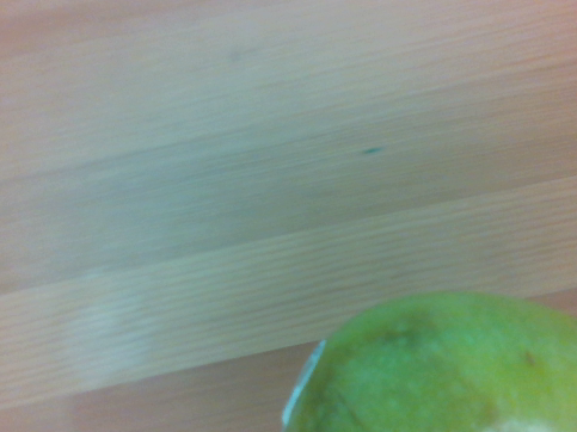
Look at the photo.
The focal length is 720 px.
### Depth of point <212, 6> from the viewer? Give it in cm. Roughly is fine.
27 centimetres

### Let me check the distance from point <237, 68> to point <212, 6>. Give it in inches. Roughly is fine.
1 inch

